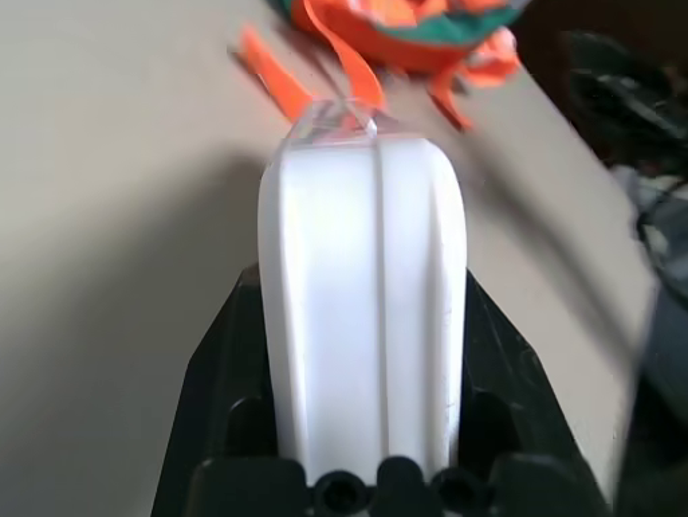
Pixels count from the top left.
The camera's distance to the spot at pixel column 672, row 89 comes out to 342 millimetres.
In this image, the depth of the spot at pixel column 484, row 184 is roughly 461 millimetres.
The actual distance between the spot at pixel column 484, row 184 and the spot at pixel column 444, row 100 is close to 85 millimetres.
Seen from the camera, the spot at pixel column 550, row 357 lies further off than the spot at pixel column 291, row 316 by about 304 millimetres.
